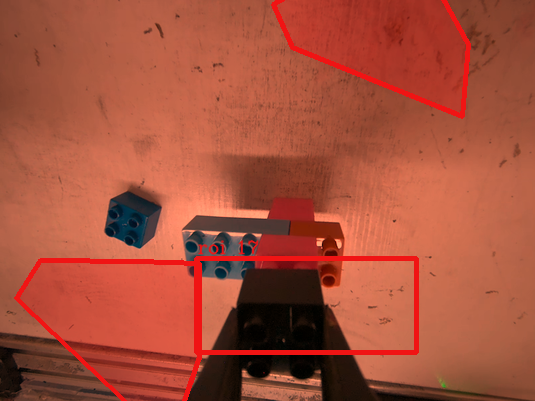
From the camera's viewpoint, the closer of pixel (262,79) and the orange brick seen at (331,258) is the orange brick seen at (331,258).
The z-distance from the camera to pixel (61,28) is 0.166 meters.
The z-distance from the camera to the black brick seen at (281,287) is 0.083 meters.
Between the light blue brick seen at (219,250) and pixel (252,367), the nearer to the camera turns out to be pixel (252,367).
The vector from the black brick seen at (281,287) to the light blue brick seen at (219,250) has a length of 0.066 meters.
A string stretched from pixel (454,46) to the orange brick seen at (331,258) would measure 0.151 meters.
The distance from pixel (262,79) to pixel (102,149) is 0.140 meters.
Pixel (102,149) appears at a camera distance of 0.191 meters.
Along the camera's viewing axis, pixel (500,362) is 0.208 meters out.
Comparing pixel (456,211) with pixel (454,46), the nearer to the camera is pixel (454,46).
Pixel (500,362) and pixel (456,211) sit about 0.166 meters from each other.
